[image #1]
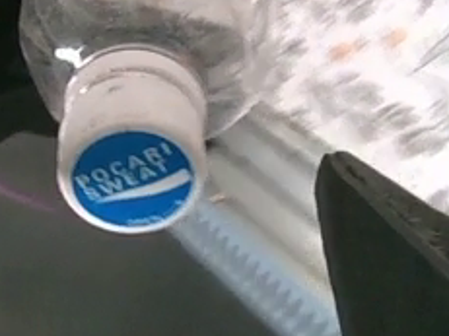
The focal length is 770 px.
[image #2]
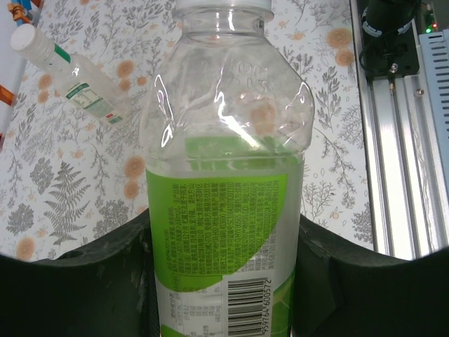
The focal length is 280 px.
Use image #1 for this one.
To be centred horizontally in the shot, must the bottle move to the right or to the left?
Right
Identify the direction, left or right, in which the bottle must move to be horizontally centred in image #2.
Right
